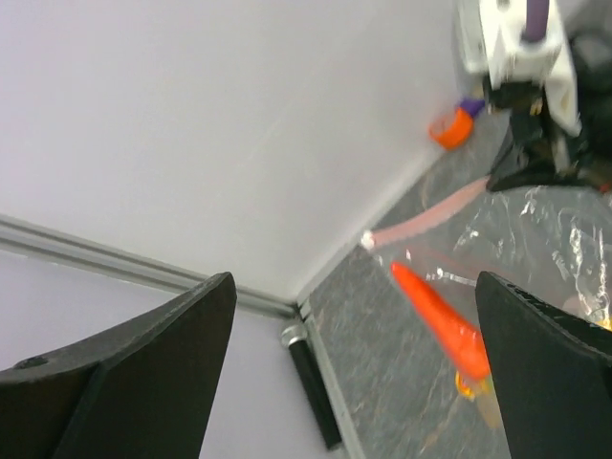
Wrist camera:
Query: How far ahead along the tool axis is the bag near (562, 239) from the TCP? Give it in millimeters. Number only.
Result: 214
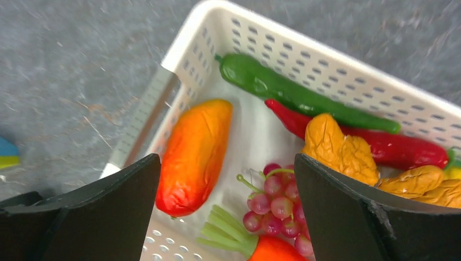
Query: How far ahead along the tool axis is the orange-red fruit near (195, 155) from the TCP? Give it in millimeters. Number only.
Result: 28
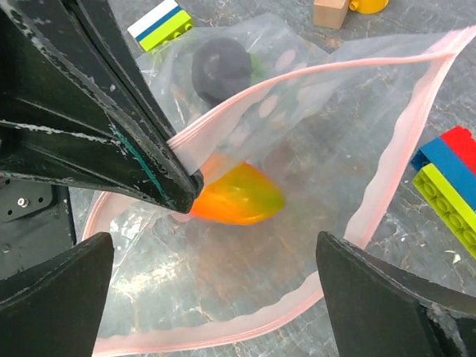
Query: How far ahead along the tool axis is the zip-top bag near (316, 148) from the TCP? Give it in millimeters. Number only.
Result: 176
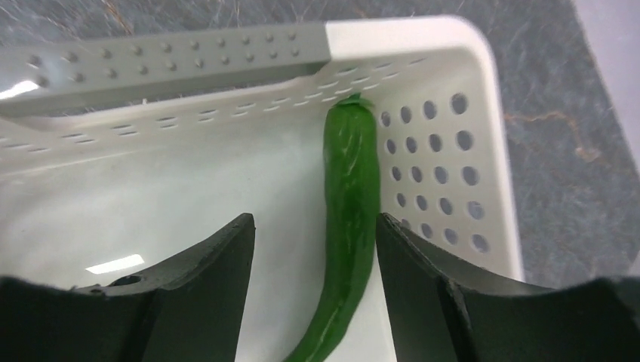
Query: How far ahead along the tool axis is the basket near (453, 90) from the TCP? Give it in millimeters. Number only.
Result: 25
